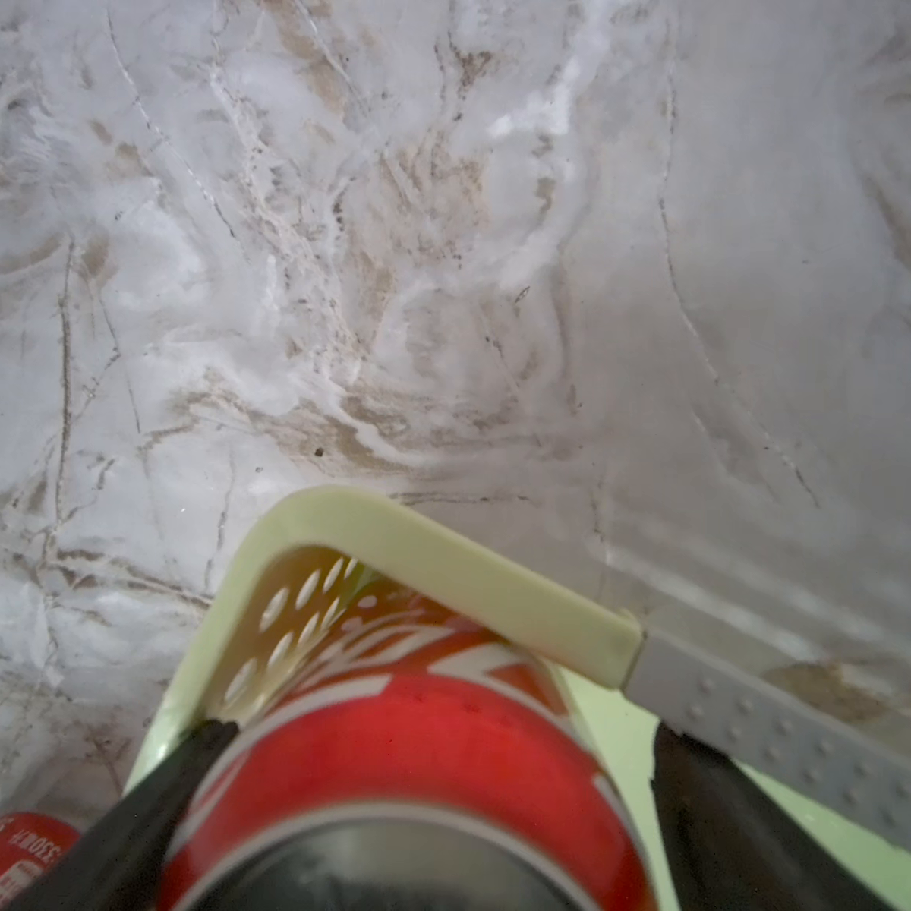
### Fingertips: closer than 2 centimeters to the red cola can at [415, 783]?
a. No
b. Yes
a.

